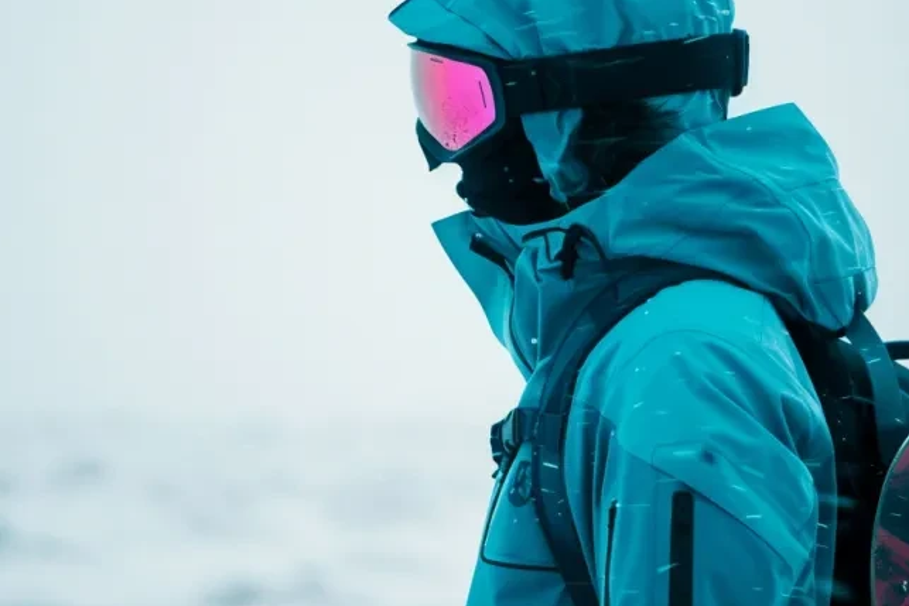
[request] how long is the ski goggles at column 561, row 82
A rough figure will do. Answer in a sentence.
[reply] In real life, the ski goggles at column 561, row 82 are about 0.3m long.
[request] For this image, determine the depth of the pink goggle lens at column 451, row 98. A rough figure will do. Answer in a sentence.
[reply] The distance from the camera to the pink goggle lens at column 451, row 98 comes out to 1.7m.
